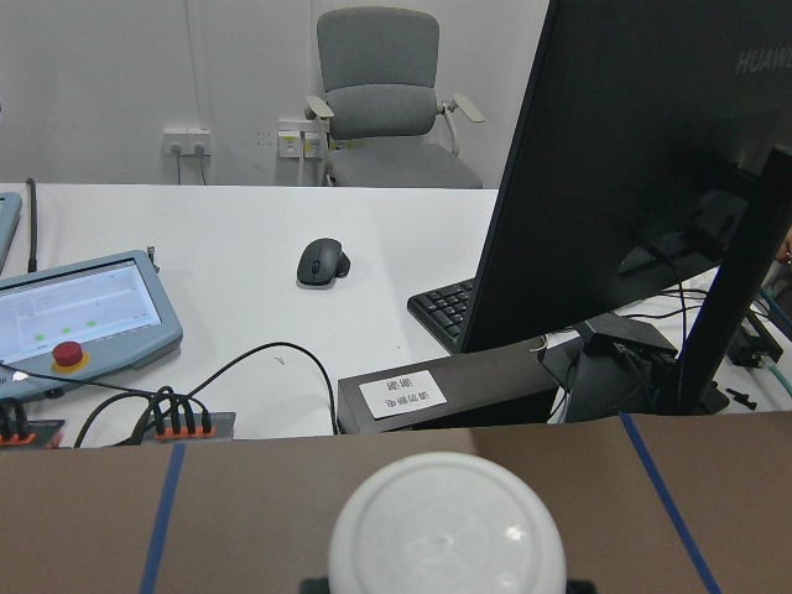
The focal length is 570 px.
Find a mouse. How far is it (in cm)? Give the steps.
Pixel: (323, 260)
Edge pixels: (300, 261), (349, 261)
Size in pixels = 349 - 300 = 49 px
Real size ≈ 7.6 cm
Distance = focal length × real size / size in pixels = 570 × 7.6 / 49 = 88.4 cm
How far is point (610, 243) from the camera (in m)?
0.538
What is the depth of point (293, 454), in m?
0.478
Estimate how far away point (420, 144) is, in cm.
212.6
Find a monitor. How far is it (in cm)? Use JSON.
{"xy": [647, 173], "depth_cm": 49.8}
